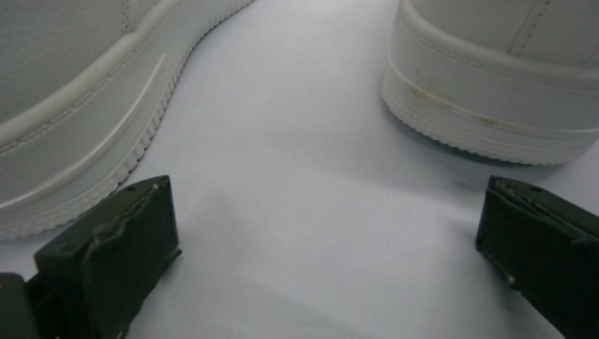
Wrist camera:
Camera-to-spot at <375, 250> range?
Answer:
4.8 inches
Give the depth of the spot at <356, 195> relative to the camera.
Answer:
5.4 inches
Quick one: depth of the spot at <271, 146>?
Answer:
6.1 inches
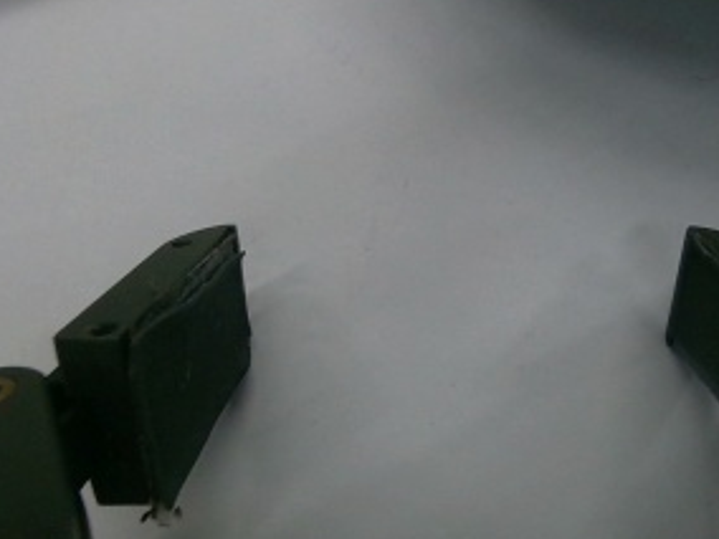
Camera-to-spot at <181, 464> range?
Answer:
2.9 inches
Give the depth of the spot at <307, 274> relative to the camera.
Answer:
4.4 inches
Quick one: depth of the spot at <426, 168>?
Answer:
4.7 inches
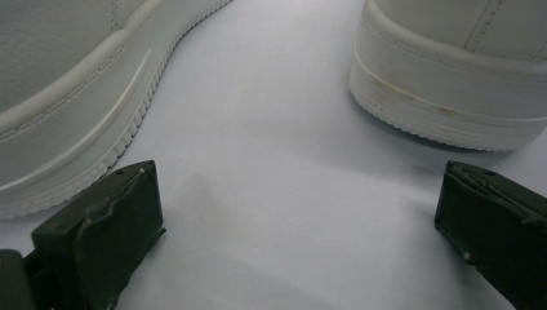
Camera-to-spot at <227, 114> range?
Answer:
6.4 inches
Give the depth of the spot at <137, 220> relative to the camera.
Answer:
3.1 inches
Quick one: depth of the spot at <352, 92>?
Answer:
6.2 inches
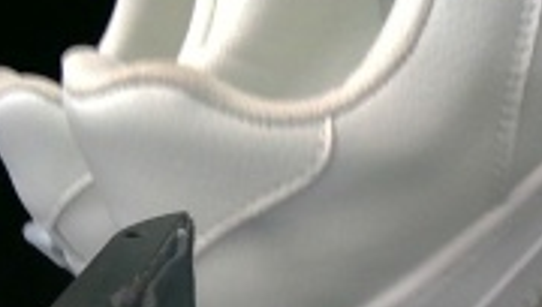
Camera-to-spot at <112, 103> range?
Answer:
6.2 inches
Give the depth of the spot at <251, 7> relative to the camera.
Answer:
7.7 inches
Quick one: depth of the spot at <79, 218>?
Answer:
7.7 inches
